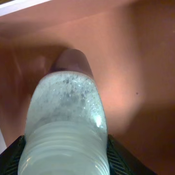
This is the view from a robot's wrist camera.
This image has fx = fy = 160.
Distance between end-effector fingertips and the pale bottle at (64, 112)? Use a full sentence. The distance from the fingertips to the pale bottle at (64, 112) is 2.5 cm.
